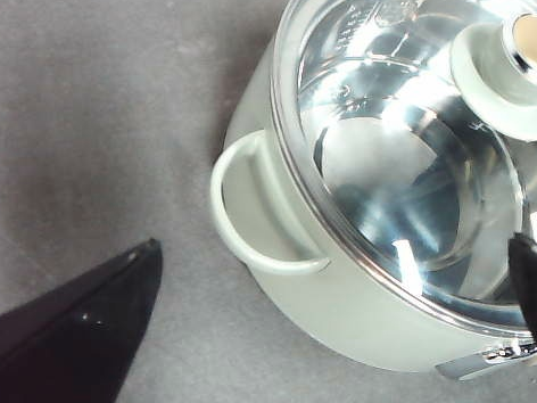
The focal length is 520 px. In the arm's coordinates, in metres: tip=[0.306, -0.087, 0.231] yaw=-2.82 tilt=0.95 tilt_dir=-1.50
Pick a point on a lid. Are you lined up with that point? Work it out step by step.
Lid: pixel (464, 137)
Going straight down, the gripper lands at: (215, 378)
Offset right in the picture ~ 0.170 m
Offset up in the picture ~ 0.178 m
Picture right, in the arm's axes = (cos(yaw), sin(yaw)) = (cos(-2.82), sin(-2.82)) = (-0.949, -0.316)
Picture up, in the arm's axes = (-sin(yaw), cos(yaw)) = (0.316, -0.949)
Move = offset right * picture right + offset up * picture up = 0.170 * (-0.949, -0.316) + 0.178 * (0.316, -0.949) = (-0.105, -0.223) m
Goal = tip + move = (0.306, -0.087) + (-0.105, -0.223) = (0.201, -0.310) m
Distance to move = sqrt((-0.105)**2 + (-0.223)**2) = 0.246 m
Lined up (within 0.02 m)? 0.246 >= 0.02, so no
